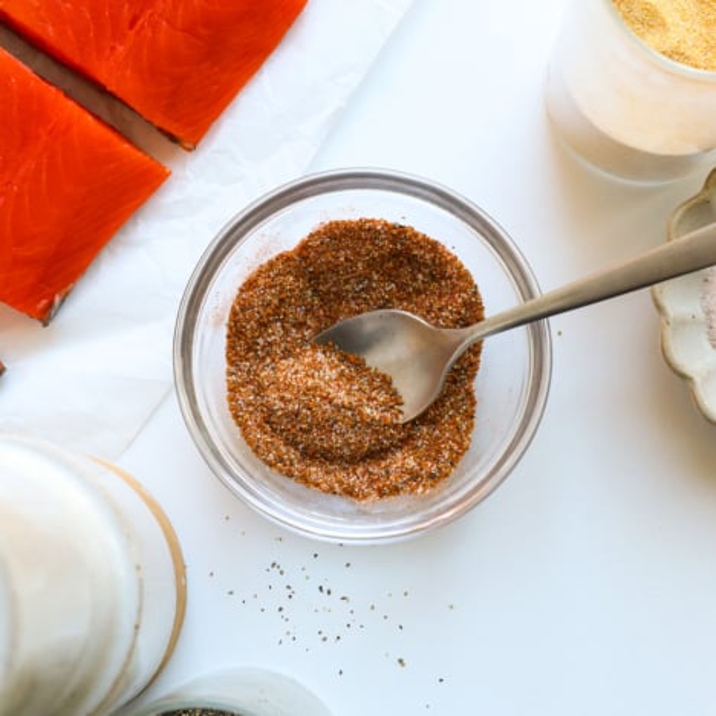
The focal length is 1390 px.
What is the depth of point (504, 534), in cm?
43.9
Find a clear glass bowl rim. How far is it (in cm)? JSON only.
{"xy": [351, 184], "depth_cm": 42.9}
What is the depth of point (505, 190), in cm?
44.4
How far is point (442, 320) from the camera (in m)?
0.42
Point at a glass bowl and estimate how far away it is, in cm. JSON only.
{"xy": [493, 384], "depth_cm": 43.4}
